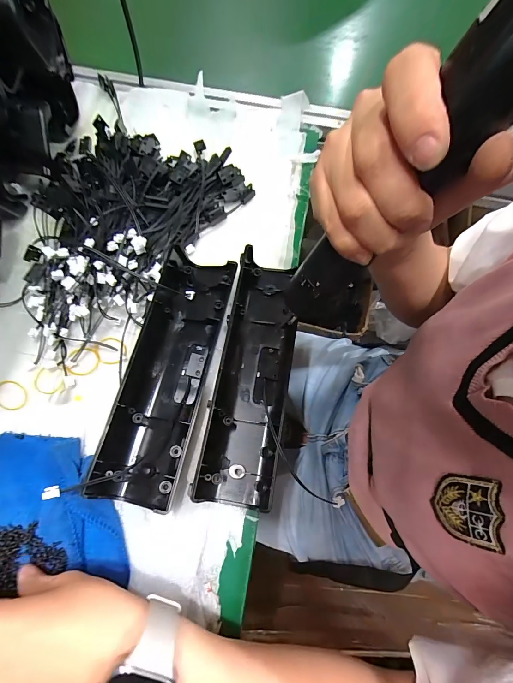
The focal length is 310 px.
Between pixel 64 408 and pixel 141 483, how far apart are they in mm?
104

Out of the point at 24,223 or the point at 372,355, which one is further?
the point at 372,355

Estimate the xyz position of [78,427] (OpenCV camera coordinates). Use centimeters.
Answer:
(-16.6, 8.3, 27.3)

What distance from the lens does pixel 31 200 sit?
0.37 metres

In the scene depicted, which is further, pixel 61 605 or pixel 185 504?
pixel 185 504

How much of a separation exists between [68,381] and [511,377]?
1.129 ft

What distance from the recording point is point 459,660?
0.592 ft

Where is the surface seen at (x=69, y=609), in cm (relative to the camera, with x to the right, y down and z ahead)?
(-11.0, 16.0, 15.9)

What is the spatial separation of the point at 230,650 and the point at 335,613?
48.2 centimetres

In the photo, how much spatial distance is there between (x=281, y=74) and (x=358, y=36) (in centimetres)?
26.6

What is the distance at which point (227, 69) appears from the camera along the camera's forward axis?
3.504 ft

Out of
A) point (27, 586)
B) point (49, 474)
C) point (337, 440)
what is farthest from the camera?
point (337, 440)

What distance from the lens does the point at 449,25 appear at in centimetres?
73.8

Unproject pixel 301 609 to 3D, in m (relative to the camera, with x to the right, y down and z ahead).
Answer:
(0.084, 0.502, 0.508)

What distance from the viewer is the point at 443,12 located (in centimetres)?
72.2

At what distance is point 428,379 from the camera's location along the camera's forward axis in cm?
24.8

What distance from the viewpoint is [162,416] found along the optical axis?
0.897 ft

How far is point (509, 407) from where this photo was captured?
0.572ft

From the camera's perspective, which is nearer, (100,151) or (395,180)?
(395,180)

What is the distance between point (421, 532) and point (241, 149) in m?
0.48

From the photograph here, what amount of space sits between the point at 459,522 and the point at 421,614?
56.4cm

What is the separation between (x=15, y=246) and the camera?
13.84 inches

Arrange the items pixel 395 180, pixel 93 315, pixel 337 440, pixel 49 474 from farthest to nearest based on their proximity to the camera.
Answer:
pixel 337 440 > pixel 93 315 > pixel 49 474 > pixel 395 180
